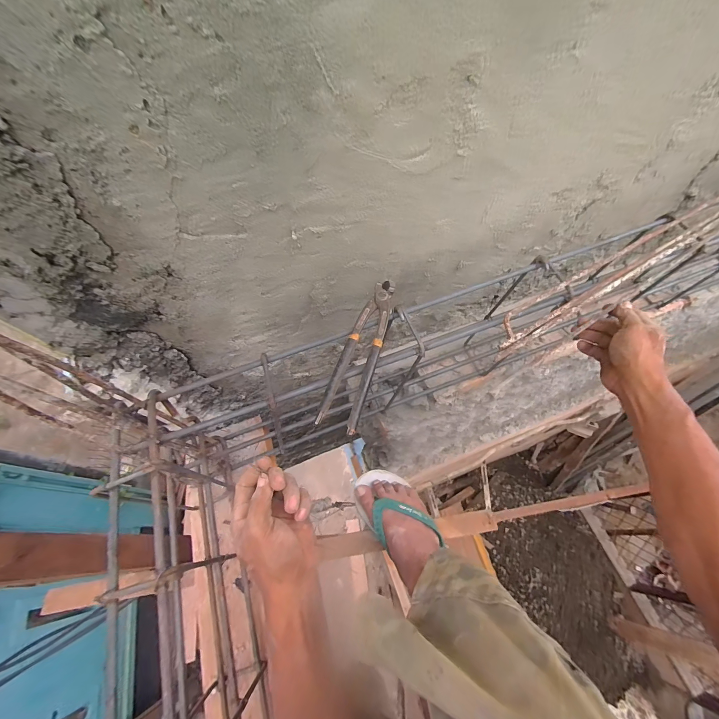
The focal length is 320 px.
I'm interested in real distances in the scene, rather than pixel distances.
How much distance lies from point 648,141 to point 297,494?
684 mm

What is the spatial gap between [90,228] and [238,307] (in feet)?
0.599

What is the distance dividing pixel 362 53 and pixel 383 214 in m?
0.160

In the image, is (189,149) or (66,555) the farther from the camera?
(66,555)

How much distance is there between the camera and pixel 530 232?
0.536 metres

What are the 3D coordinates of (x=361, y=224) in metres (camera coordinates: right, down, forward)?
(0.003, -0.173, 0.406)

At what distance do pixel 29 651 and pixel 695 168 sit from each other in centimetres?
309.0

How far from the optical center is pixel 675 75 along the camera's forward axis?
38.6 cm

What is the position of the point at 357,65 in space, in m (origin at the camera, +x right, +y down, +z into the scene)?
(-0.002, -0.248, 0.267)

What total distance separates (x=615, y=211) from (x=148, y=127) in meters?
0.731

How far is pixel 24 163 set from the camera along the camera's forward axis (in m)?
0.240

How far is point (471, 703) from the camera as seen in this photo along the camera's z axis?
0.549 feet

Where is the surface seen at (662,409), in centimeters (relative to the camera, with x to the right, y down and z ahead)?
(33.0, 5.5, 34.6)

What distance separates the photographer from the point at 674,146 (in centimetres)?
49.1

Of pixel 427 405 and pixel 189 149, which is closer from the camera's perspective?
pixel 189 149

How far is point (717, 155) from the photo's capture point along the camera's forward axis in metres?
0.535

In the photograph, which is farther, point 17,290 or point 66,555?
point 66,555

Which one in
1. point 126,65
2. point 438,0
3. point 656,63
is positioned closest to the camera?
point 126,65

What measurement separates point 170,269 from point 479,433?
3.857ft

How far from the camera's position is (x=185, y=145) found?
271 millimetres

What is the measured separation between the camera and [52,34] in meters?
0.197

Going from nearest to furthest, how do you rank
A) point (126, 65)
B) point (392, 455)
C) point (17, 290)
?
point (126, 65), point (17, 290), point (392, 455)

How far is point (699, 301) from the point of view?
69.4 cm
